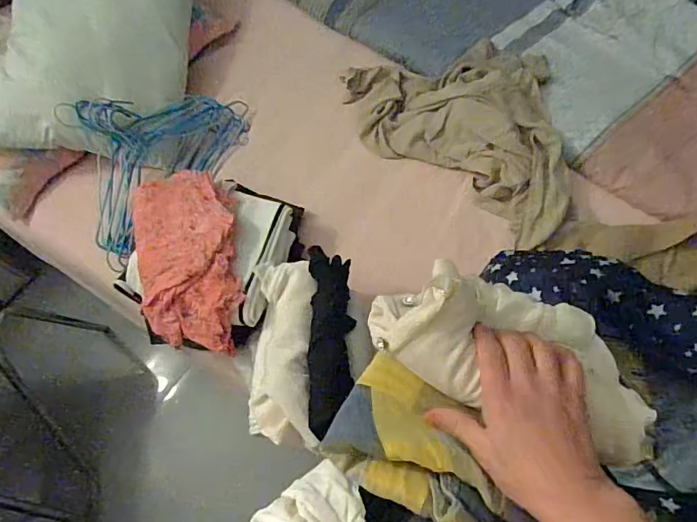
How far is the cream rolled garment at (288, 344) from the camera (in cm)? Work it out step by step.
Edges: (280, 264), (284, 442)
True span: about 29.1 cm
Span in pixels = sqrt((284 - 280)^2 + (442 - 264)^2) = 178 px
Focal length: about 480 px
Depth = focal length * true span / span in pixels = 480 * 29.1 / 178 = 78.5 cm
